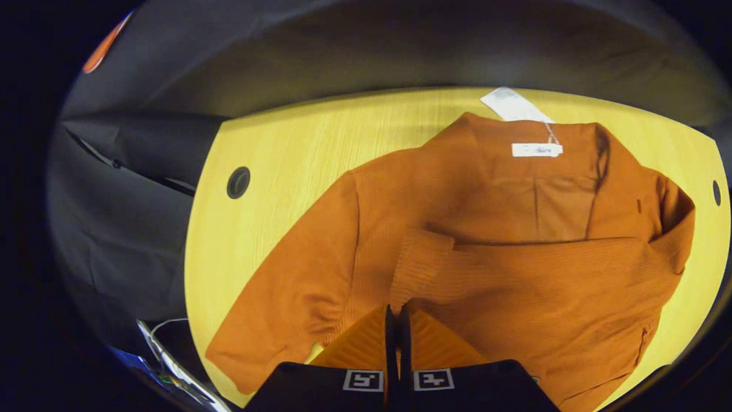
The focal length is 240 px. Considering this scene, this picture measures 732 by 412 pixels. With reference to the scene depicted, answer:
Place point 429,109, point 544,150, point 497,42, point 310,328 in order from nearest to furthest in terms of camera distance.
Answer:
1. point 497,42
2. point 544,150
3. point 310,328
4. point 429,109

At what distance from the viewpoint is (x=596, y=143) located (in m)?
0.159

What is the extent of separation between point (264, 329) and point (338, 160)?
260 millimetres

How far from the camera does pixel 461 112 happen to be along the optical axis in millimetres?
243

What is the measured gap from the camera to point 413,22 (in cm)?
12.8

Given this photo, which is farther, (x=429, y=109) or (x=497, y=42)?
(x=429, y=109)

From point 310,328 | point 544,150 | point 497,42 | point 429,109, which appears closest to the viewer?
point 497,42

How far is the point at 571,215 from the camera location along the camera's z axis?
0.167 meters

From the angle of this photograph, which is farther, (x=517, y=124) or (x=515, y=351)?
(x=517, y=124)

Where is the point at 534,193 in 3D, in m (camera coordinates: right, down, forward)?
(0.165, -0.013, 0.191)

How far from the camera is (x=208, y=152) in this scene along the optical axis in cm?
41.1

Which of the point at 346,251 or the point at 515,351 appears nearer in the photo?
the point at 515,351

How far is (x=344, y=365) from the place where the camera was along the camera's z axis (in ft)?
0.257

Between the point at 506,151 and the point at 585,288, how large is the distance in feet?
0.589

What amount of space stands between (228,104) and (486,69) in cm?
36.4

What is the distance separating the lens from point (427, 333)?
10.4 cm

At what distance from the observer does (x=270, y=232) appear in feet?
0.956

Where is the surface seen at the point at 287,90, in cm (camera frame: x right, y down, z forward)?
(-11.1, -17.2, 27.2)

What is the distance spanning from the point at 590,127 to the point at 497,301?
24.0cm

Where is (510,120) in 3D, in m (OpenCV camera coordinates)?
(0.162, -0.111, 0.218)

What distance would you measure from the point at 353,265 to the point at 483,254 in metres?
0.124

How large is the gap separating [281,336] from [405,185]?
9.84 inches

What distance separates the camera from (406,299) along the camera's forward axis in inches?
5.89
